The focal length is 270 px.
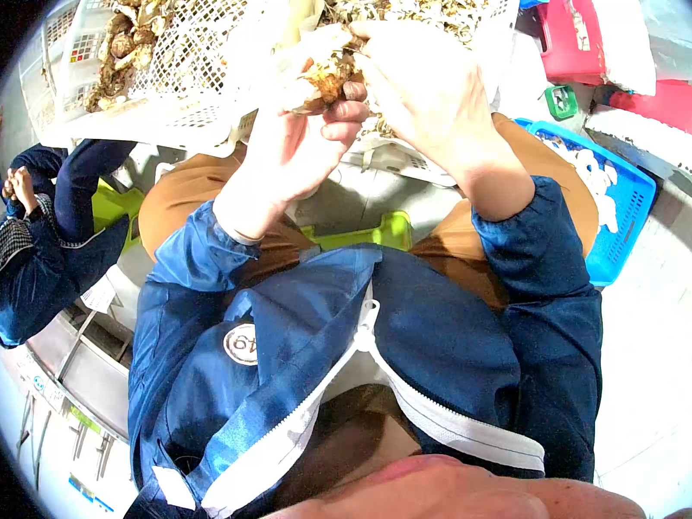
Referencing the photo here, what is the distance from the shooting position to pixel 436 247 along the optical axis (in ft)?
1.333

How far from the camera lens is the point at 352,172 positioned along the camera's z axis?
75.3 cm

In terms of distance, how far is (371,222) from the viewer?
0.836m

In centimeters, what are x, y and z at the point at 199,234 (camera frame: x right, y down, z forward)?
(-14.6, -2.4, 23.6)

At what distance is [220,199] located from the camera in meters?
0.242

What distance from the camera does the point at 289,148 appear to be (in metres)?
0.216

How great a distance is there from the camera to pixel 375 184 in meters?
0.763

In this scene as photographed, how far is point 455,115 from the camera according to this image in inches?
5.40

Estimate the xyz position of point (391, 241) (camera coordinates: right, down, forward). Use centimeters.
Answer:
(12.4, -4.9, 71.1)

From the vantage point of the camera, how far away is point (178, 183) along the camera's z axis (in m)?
0.321

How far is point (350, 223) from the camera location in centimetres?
84.8
